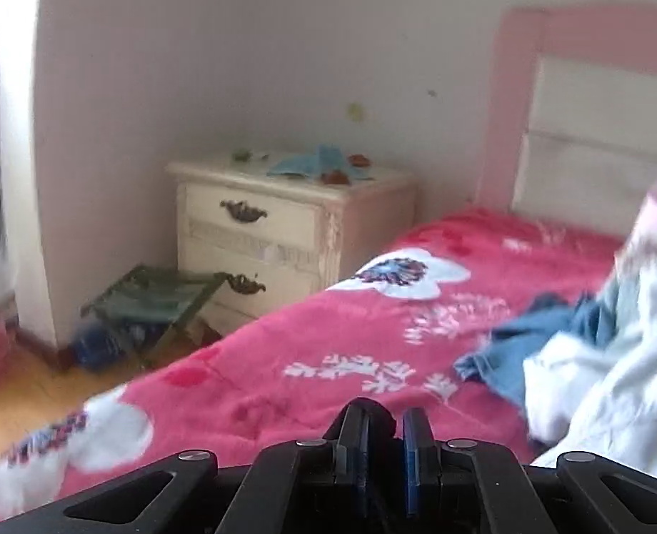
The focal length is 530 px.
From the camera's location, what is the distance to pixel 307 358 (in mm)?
628

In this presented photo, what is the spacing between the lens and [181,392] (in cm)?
54.8

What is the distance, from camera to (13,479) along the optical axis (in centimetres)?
39.7

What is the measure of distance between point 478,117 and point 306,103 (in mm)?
514

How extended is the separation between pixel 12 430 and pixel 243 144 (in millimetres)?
1091

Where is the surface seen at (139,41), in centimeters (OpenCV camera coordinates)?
(-52.1, -60.9, 129.6)

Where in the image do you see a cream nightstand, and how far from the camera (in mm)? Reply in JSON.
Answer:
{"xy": [271, 230], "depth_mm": 1170}

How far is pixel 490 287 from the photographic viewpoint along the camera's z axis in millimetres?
834

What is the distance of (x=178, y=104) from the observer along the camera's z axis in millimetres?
1459

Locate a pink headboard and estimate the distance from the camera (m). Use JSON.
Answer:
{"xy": [635, 37], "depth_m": 0.941}

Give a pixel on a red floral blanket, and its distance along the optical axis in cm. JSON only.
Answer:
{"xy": [314, 366], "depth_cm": 61.4}

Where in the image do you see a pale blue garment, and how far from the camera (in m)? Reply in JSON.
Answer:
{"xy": [635, 380], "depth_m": 0.356}

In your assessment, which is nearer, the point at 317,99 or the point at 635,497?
the point at 635,497

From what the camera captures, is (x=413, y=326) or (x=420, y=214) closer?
(x=413, y=326)

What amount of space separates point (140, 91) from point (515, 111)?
967mm

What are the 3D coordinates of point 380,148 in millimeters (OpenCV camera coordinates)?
(137, -322, 1425)

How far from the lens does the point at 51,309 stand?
1.281m

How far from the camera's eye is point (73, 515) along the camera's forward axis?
0.072m

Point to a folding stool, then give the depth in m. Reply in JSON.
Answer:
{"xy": [157, 302], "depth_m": 1.225}

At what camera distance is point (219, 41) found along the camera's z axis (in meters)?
1.501

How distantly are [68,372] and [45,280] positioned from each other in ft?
0.936

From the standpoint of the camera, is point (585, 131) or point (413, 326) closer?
point (413, 326)
